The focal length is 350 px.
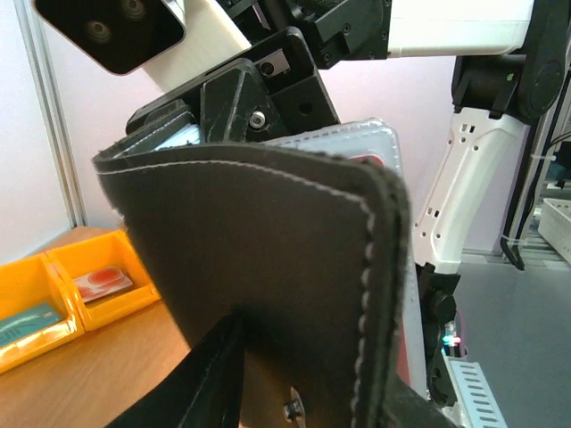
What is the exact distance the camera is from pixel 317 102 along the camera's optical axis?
163 mm

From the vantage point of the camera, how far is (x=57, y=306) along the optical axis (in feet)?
1.765

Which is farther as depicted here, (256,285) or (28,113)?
(28,113)

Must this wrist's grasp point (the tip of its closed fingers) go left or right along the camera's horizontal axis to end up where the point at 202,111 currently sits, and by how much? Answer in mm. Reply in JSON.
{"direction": "left", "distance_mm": 33}

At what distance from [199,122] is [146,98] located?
67.0 cm

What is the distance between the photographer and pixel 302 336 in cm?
6.9

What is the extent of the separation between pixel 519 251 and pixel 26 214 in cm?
104.7

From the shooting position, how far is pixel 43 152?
773 mm

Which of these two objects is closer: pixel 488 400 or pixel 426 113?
pixel 488 400

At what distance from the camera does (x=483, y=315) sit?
1.875 feet

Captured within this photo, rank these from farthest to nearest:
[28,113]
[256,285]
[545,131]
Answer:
[28,113]
[545,131]
[256,285]

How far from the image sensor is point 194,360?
68mm

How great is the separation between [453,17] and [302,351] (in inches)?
12.74

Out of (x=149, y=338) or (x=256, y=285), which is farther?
(x=149, y=338)

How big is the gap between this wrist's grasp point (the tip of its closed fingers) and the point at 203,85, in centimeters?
10.9

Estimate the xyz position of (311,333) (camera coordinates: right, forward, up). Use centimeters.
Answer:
(0.6, 6.6, -2.3)

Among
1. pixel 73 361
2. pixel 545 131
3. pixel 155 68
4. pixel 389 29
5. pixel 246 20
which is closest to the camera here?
pixel 155 68

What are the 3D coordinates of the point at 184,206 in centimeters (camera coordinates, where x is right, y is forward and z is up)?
(-2.3, 8.1, 0.1)

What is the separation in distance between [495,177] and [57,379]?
811 mm

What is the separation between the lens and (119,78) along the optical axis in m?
0.730

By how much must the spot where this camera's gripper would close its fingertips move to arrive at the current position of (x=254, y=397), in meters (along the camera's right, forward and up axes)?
(-0.009, 0.009, -0.022)

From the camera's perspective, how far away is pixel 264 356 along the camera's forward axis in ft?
0.285

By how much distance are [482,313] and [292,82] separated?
57.3cm

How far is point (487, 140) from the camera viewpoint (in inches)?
14.86

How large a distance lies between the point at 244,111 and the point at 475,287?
650 millimetres

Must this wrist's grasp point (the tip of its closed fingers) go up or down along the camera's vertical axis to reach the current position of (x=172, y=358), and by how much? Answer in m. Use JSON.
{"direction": "down", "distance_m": 0.171}

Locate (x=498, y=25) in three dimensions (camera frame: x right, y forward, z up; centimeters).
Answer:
(19.6, 31.4, 16.9)
